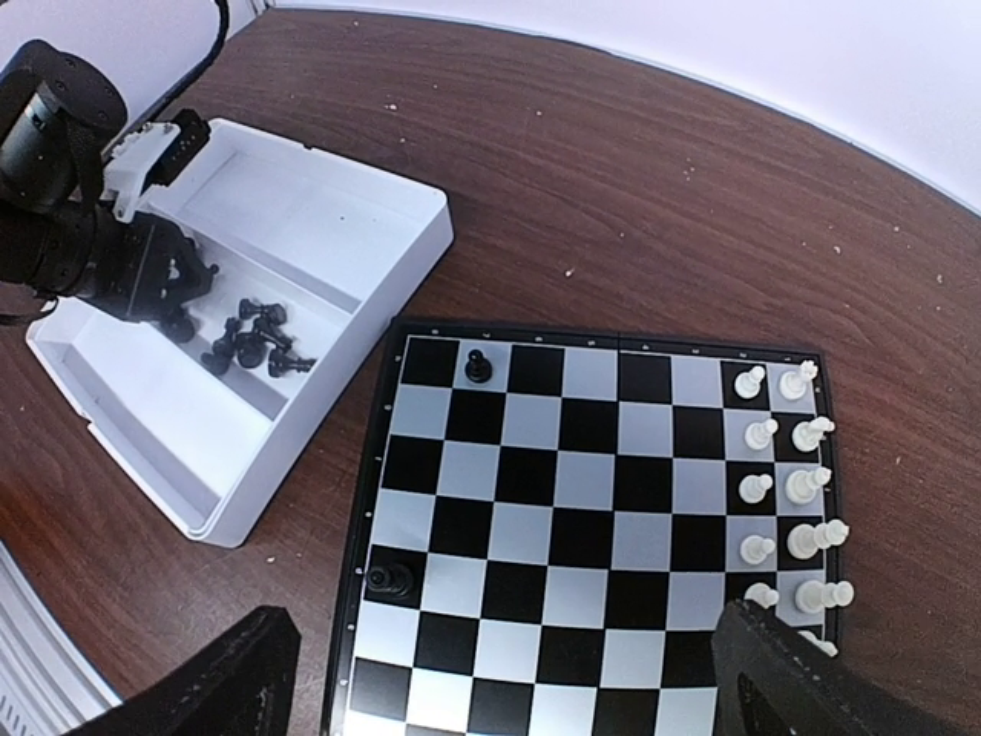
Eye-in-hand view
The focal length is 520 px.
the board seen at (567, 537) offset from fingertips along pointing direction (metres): 0.14
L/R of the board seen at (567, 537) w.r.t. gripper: right
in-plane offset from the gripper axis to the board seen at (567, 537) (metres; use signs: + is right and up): (0.03, -0.10)
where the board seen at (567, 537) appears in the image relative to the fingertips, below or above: above
